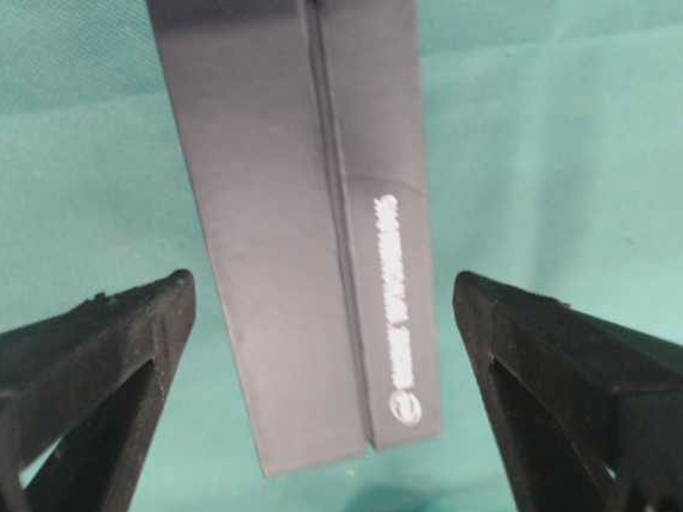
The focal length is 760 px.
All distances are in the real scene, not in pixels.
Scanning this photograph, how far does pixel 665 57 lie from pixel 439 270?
10.8 centimetres

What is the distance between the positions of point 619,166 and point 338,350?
0.151m

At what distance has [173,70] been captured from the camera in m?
0.151

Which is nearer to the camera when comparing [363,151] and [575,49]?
[363,151]

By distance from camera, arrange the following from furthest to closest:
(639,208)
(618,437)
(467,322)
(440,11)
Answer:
(639,208)
(440,11)
(467,322)
(618,437)

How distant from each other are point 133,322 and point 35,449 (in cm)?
3.6

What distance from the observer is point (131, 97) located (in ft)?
0.768

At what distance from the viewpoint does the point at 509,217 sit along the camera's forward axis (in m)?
0.285

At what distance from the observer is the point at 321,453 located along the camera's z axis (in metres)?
0.206

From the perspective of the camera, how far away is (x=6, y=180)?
23.9 cm

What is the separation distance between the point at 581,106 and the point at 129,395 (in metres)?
0.195

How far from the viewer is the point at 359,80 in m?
0.158

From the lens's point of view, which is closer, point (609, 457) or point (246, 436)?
point (609, 457)

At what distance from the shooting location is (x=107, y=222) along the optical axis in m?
0.254

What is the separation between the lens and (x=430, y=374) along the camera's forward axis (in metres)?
0.198

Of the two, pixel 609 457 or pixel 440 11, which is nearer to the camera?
pixel 609 457

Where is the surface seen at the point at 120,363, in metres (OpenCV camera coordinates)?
(-0.036, 0.018, 0.124)

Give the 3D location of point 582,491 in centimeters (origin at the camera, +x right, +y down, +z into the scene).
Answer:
(3.9, 3.8, 12.5)

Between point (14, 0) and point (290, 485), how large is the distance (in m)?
0.222

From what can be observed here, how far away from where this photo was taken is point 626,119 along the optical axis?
0.900 feet

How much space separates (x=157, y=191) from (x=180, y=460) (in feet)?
0.401

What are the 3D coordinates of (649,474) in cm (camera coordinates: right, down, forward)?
(3.6, 2.5, 8.9)

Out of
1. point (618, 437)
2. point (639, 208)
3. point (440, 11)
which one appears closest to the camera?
point (618, 437)
